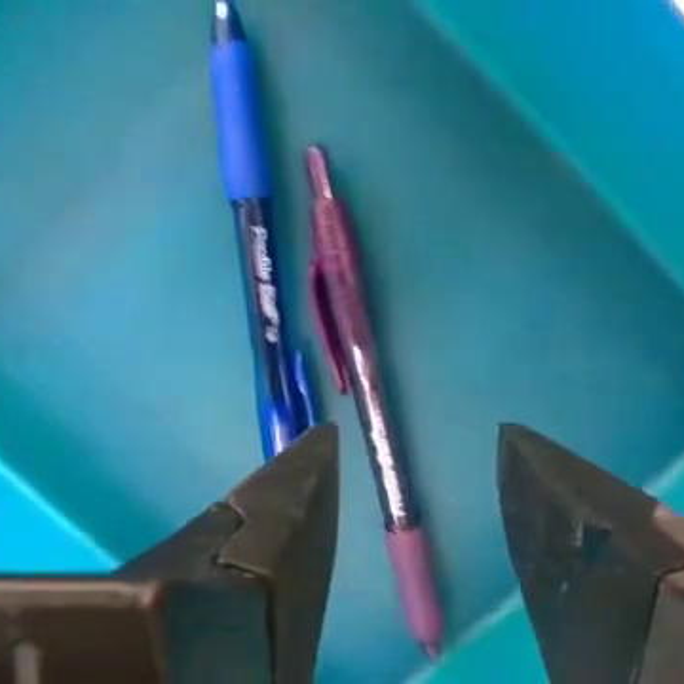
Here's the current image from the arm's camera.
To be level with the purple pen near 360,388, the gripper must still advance 0.05 m.
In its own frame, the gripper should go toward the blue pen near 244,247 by 0.04 m left and 0.03 m up.
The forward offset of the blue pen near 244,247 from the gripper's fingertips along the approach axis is 0.05 m.
